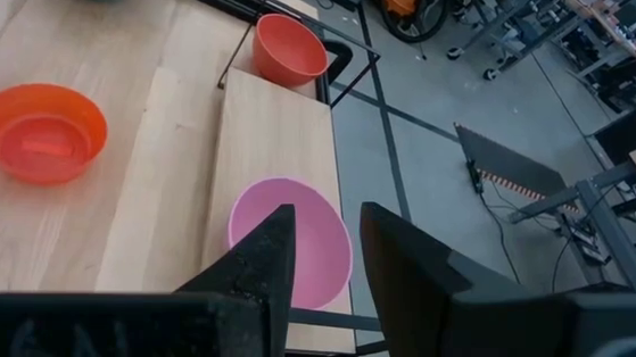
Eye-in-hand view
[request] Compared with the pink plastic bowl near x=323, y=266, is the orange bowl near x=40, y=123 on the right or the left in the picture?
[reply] left
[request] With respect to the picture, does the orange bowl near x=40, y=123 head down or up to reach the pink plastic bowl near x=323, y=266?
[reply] down
